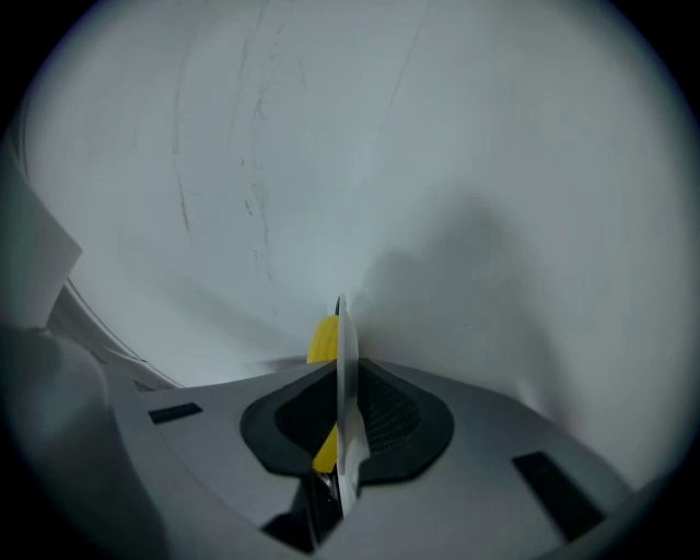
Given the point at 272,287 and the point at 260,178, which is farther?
the point at 272,287

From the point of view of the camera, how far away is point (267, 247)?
11.51 inches

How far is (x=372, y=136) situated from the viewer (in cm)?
19.3

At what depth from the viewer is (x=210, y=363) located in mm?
658

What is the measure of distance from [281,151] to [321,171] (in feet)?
0.212

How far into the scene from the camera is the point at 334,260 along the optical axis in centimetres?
33.4

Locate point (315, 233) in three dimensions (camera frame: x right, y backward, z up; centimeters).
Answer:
(-6.5, -28.9, 8.1)

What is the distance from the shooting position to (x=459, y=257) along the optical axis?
0.268 feet

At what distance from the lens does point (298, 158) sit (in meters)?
0.202

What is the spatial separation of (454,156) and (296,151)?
0.211m

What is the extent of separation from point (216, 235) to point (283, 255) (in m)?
0.139

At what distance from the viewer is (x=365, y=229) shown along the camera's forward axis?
0.210 meters

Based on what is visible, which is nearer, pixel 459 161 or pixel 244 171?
pixel 459 161

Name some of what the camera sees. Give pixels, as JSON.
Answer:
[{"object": "corn", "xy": [324, 338]}]

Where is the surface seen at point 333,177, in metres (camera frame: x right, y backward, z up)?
(-0.028, -0.229, 0.154)

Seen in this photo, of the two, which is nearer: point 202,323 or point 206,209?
point 206,209

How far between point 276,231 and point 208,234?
0.140m

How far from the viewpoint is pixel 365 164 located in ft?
0.723
